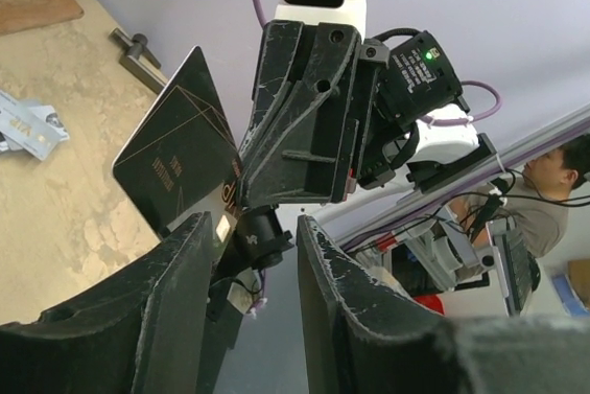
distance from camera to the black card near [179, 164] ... 14 centimeters
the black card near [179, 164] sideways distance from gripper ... left: 2 centimeters
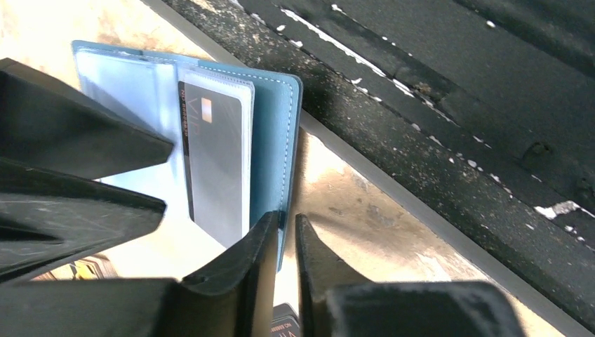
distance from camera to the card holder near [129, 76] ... 16 centimeters
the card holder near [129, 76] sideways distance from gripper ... left: 9 centimeters
